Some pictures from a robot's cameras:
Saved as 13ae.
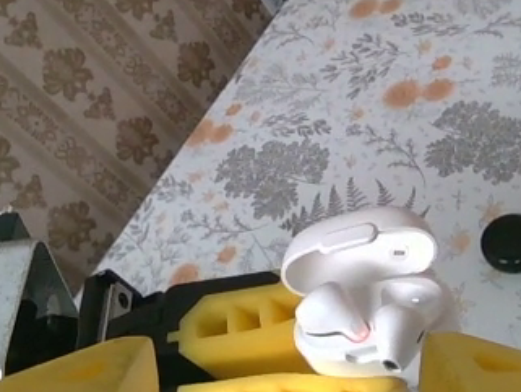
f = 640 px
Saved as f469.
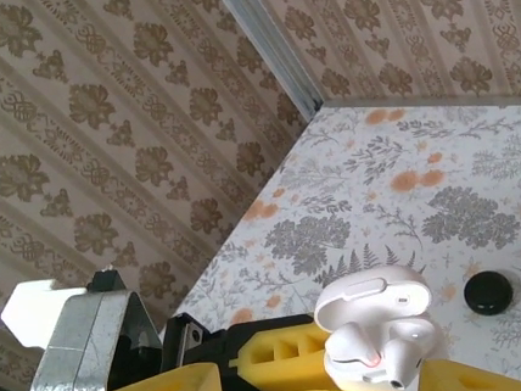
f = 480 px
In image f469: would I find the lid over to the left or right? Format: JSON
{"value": "right"}
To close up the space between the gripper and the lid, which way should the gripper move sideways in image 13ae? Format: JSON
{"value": "right"}
